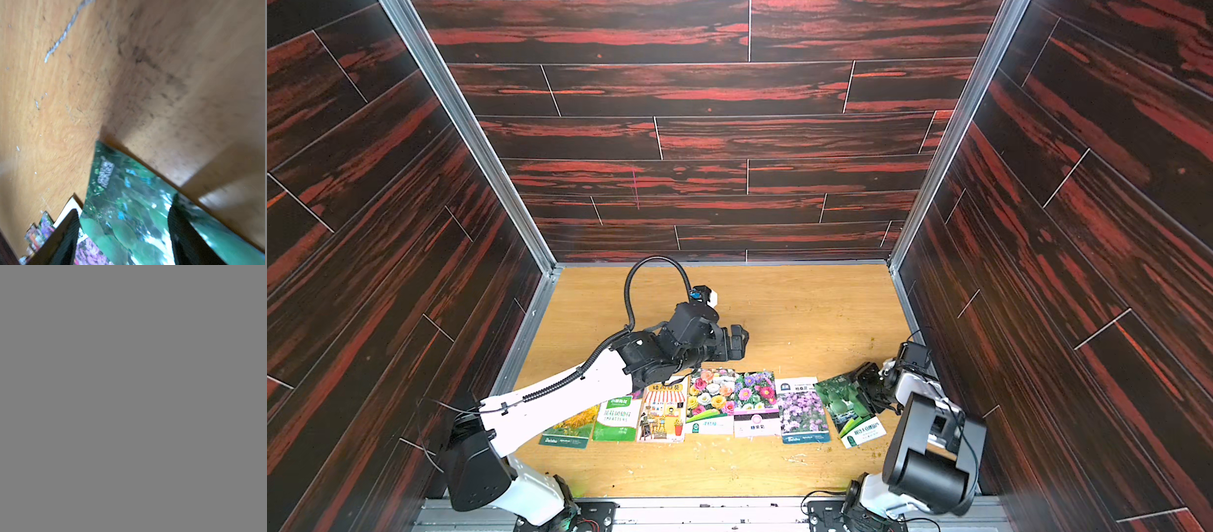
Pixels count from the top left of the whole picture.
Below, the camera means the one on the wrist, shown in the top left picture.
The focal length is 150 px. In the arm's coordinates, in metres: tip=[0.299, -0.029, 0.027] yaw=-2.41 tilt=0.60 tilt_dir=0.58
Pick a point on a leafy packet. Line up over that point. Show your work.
Leafy packet: pixel (112, 179)
Where the gripper would land: (133, 198)
Offset right in the picture ≈ -0.019 m
Offset up in the picture ≈ 0.007 m
Picture right, in the arm's axes = (cos(yaw), sin(yaw)) = (cos(-2.41), sin(-2.41)) = (-0.744, -0.668)
Picture up, in the arm's axes = (-sin(yaw), cos(yaw)) = (0.668, -0.744)
Move = offset right × picture right + offset up × picture up = -0.019 × (-0.744, -0.668) + 0.007 × (0.668, -0.744) = (0.019, 0.007) m
Goal = tip + move = (0.299, -0.029) + (0.019, 0.007) = (0.318, -0.022) m
Length of the move = √(0.019² + 0.007²) = 0.02025 m
Lined up to begin with (within 0.02 m)? 0.02025 ≥ 0.02, so no
